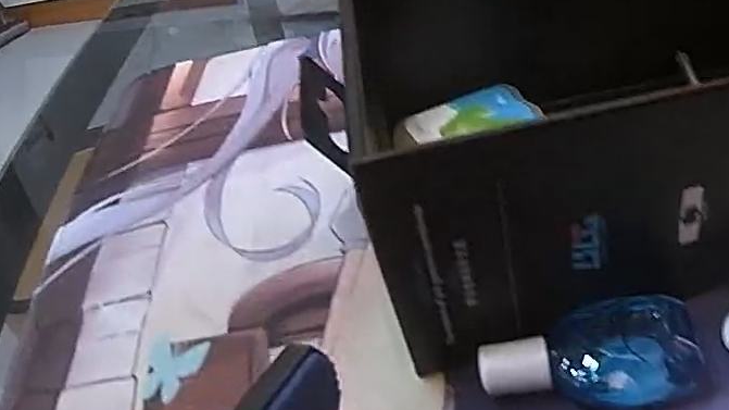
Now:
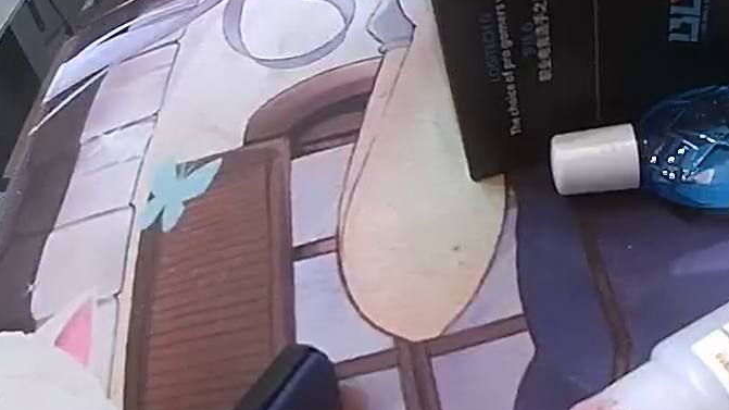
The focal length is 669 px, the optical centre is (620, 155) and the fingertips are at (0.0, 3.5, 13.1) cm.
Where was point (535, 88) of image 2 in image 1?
[463, 310]
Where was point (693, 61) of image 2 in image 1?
[597, 279]
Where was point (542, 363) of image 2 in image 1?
out of view
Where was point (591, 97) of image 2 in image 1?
[512, 309]
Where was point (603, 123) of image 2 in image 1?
[521, 334]
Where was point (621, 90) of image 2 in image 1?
[536, 307]
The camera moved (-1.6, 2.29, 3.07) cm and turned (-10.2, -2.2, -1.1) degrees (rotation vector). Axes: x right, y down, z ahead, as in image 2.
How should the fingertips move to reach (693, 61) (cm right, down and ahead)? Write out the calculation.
Match in image 1: (597, 279)
Lens distortion: small
With the camera's turn undone = (597, 279) rotated by (10.2, 2.2, 1.1) degrees = (622, 158)
Disparity in y = 158 - 61 = 97 px
Pixels from centre = 158 - 155 = 3 px
Depth = (focal length × move down - pixels from centre × move ahead) / disparity = (669 × 2.29 - 3 × 3.07) / 97 = (1532.01 - 9.21) / 97 = 1522.8 / 97 = 15.7 cm
Right of the camera = (x - centre x) × depth / focal length = (693 - 620) × 15.7 / 669 = 1.7 cm
Down from the camera = (y - centre y) × depth / focal length = (61 - 155) × 15.7 / 669 = -2.2 cm
Offset = (right, down, depth) - fingertips = (1.7, -2.2, 15.7) - (0.0, 3.5, 13.1) = (1.7, -5.7, 2.6) cm
Between the fingers? no
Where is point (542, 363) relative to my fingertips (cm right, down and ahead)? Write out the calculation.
Match in image 1: out of view, so can't triangulate
Estimated depth ≈ 12.1 cm
Right of the camera ≈ -1.5 cm
Down from the camera ≈ 3.9 cm
Offset = (right, down, depth) - fingertips = (-1.5, 3.9, 12.1) - (0.0, 3.5, 13.1) = (-1.5, 0.4, -1.0) cm
Between the fingers? yes
